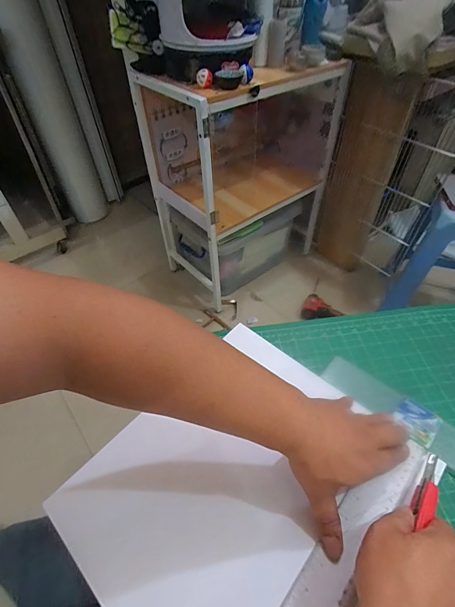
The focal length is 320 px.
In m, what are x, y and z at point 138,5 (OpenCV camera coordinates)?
(-0.193, -0.651, 0.696)

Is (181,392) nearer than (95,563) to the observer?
Yes

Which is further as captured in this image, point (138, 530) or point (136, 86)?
point (136, 86)

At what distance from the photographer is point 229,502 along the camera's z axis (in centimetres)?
35.5

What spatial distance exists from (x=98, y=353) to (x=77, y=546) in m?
0.26

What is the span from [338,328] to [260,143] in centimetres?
89.7

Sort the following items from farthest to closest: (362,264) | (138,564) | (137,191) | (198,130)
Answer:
(137,191) → (362,264) → (198,130) → (138,564)

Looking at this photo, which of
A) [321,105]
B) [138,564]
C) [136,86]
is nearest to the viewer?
[138,564]

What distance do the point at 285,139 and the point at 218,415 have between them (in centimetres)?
110.9

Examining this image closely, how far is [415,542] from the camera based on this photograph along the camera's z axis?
25.3 cm

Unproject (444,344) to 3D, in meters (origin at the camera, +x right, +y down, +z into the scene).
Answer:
(0.332, 0.063, 0.488)

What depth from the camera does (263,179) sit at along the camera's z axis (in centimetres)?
114.8

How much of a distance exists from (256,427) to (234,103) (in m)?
0.74

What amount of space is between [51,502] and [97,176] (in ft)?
5.87

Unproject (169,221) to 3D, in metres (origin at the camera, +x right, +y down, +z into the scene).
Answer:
(-0.219, -0.308, 1.202)

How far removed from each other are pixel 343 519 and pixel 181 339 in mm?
269

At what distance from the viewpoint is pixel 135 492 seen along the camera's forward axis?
1.202 ft

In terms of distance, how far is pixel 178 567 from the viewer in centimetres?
31.9

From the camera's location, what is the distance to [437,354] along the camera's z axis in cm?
47.8

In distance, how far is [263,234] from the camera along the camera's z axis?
1175 millimetres

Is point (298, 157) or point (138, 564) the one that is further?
point (298, 157)

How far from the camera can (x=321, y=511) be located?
1.052 feet

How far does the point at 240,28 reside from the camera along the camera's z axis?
68.4cm
